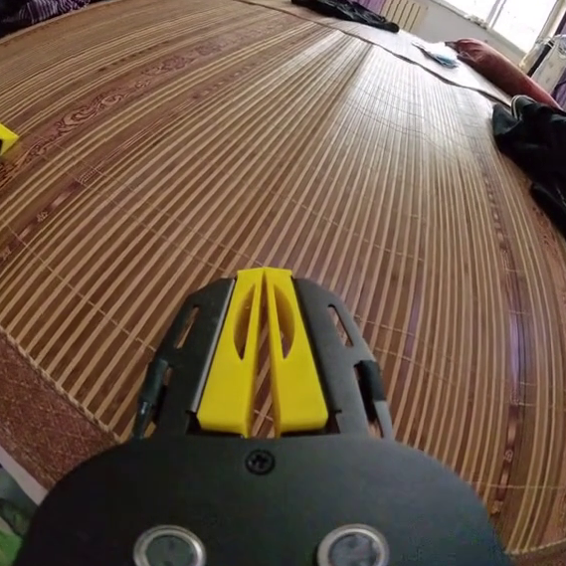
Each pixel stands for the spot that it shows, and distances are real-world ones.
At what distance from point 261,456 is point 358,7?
1914 mm

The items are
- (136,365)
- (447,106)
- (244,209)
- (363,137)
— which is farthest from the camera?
(447,106)

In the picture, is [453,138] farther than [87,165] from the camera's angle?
Yes

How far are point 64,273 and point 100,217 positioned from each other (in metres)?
0.060

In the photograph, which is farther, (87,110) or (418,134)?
(418,134)

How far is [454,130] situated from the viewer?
0.483 meters

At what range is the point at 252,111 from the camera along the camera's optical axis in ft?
1.091

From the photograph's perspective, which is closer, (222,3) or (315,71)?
(315,71)

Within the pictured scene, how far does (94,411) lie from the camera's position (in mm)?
149

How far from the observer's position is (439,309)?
251 mm

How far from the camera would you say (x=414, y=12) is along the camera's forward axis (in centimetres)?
259.5

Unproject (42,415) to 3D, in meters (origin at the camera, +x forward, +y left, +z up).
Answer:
(0.135, 0.156, -0.097)

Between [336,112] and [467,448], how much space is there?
45.3 centimetres

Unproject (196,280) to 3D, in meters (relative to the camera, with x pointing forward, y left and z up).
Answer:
(0.209, 0.066, 0.001)

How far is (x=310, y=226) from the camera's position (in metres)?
0.261

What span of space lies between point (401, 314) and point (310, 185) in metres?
0.159

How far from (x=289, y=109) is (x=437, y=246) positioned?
0.273m

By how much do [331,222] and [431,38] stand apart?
4700mm

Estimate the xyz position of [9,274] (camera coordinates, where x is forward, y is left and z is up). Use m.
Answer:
(0.161, 0.220, -0.003)

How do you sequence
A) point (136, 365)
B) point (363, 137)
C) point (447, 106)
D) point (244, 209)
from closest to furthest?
point (136, 365) → point (244, 209) → point (363, 137) → point (447, 106)

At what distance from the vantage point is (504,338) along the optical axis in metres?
0.251

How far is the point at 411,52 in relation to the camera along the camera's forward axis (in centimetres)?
80.7

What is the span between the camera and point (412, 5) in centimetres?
252.1
